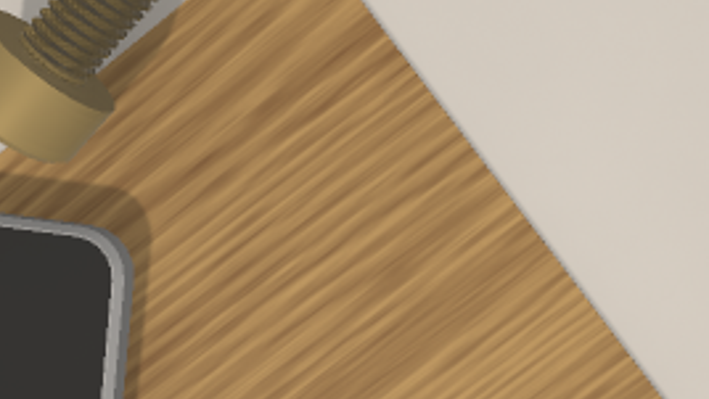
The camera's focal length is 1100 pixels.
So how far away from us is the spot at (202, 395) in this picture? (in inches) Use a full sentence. The range from the camera to the spot at (202, 395) is 9.8 inches.
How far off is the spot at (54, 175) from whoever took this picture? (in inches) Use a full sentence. The spot at (54, 175) lies at roughly 10.0 inches from the camera.
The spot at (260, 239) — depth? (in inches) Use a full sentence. Seen from the camera, the spot at (260, 239) lies at a depth of 9.6 inches.
